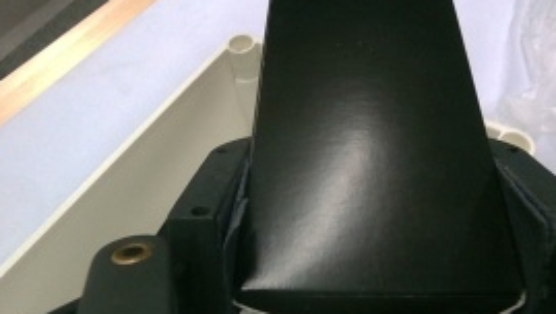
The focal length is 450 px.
1. Say whether the box at (368, 102) is located less than 60 millimetres from the camera that shot this. (yes/no)
No.
2. How far away from the viewer does the point at (25, 250) sit? Give it in millimetres. Roughly is fine. Digits only.
220
3. Report the depth difference of the point at (158, 50) with respect to the point at (251, 67). Give it in millimetres. Roughly is fine. Digits only.
118
